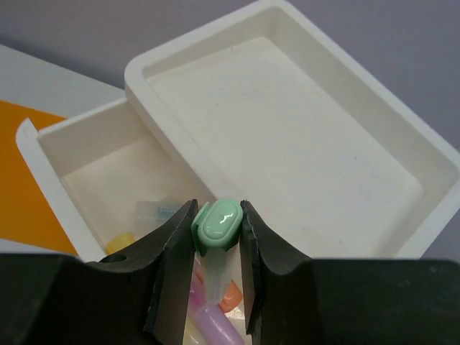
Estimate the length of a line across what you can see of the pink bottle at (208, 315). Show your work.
Physical size ≈ 2.2 cm
Edge pixels: (196, 325), (219, 308)
Size in the image = √((219 - 196)² + (325 - 308)²) = 29 px
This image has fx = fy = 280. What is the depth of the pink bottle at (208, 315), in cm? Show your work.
Depth = focal length · physical size / size in the image = 280 · 2.2 / 29 = 21.2 cm
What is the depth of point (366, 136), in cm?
28.3
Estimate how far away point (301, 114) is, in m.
0.27
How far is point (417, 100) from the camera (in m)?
0.43
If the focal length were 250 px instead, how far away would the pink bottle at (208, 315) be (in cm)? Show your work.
Depth = focal length · physical size / size in the image = 250 · 2.2 / 29 = 19.0 cm
